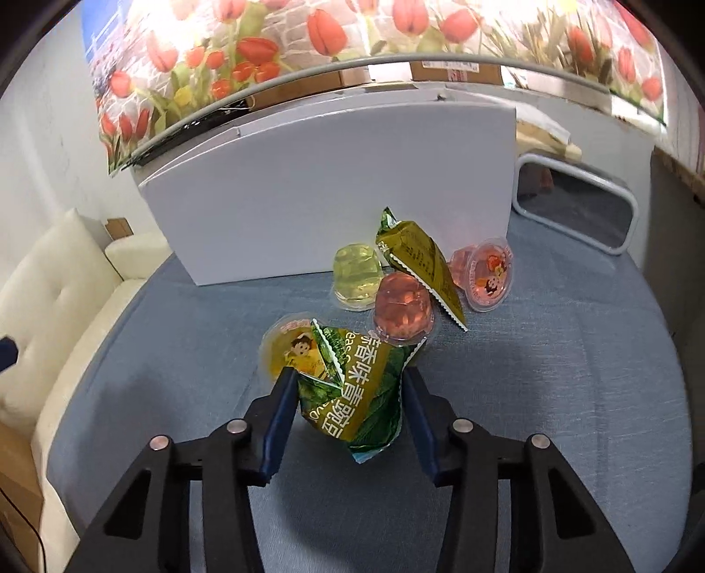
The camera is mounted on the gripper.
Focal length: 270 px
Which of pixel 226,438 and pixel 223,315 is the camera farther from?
Pixel 223,315
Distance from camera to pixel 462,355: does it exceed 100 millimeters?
Yes
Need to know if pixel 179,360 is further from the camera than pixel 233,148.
Yes
